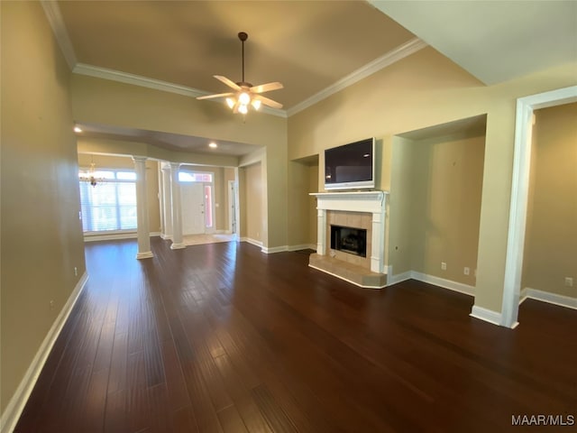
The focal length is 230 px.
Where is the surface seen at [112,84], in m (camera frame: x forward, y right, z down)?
(3.83, -2.90, -2.18)

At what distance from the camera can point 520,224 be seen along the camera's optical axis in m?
2.43

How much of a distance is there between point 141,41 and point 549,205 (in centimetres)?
578

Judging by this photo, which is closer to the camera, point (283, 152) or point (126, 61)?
point (126, 61)

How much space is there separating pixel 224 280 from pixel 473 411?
3.33 metres

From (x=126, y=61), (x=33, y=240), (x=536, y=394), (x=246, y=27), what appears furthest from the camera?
(x=126, y=61)

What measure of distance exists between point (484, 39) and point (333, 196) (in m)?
2.92

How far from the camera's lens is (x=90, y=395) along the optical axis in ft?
5.35

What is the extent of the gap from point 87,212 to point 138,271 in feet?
16.8

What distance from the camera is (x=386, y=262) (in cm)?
372

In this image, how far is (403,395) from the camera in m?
1.63

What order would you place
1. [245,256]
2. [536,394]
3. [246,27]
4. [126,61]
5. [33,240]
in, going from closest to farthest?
1. [536,394]
2. [33,240]
3. [246,27]
4. [126,61]
5. [245,256]

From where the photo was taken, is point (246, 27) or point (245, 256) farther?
point (245, 256)

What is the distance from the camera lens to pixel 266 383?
5.69 feet

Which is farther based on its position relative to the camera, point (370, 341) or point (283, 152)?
point (283, 152)

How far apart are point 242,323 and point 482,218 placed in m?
2.95

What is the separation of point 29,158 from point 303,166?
504cm

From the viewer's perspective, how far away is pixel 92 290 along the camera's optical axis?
3.52 m

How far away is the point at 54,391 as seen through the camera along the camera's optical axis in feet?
5.49

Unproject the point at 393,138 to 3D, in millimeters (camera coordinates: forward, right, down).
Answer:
(3508, 1585, -1177)

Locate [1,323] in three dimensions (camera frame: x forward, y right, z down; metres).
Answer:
(1.41, -1.74, 0.65)

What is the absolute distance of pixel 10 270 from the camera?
1.55 m

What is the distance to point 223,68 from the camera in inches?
145
